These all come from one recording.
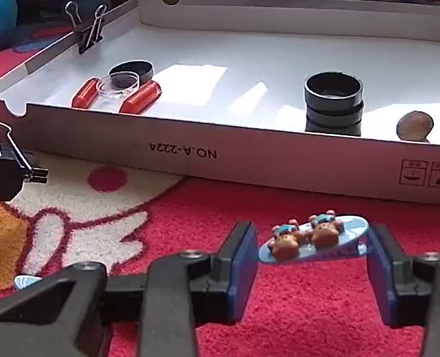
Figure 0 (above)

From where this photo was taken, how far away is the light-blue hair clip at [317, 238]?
about 14.8 cm
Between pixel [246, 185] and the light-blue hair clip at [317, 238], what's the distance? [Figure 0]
about 10.2 cm
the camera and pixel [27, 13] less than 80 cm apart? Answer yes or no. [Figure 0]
yes
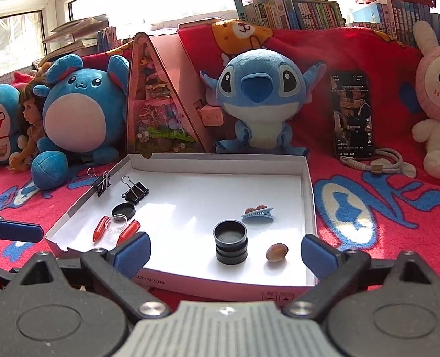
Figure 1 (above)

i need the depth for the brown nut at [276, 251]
about 24.3 cm
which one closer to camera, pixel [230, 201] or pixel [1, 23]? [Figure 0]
pixel [230, 201]
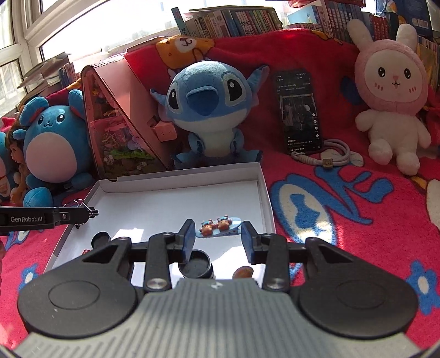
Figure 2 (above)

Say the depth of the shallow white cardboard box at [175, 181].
about 33.4 cm
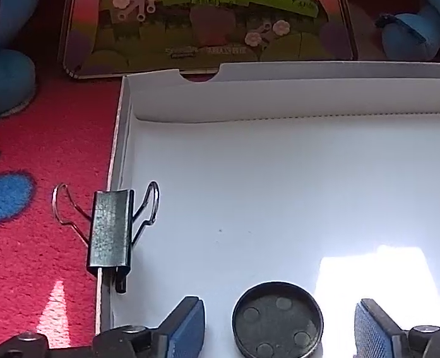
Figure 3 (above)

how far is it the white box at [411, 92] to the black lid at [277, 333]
about 15.3 cm
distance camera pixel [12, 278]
about 18.7 cm
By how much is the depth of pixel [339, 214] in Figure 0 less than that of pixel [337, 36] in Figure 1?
16.9 cm
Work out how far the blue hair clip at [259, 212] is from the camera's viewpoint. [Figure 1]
about 30.0 cm
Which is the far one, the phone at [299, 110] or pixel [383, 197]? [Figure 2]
the phone at [299, 110]
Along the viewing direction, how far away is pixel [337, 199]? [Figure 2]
about 26.0 cm
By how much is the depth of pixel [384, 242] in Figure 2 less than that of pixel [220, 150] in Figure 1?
23.9 cm
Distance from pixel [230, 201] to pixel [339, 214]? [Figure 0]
about 5.4 cm
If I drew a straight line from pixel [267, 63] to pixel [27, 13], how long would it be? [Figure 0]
about 33.6 cm
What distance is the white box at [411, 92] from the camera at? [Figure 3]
about 23.9 cm
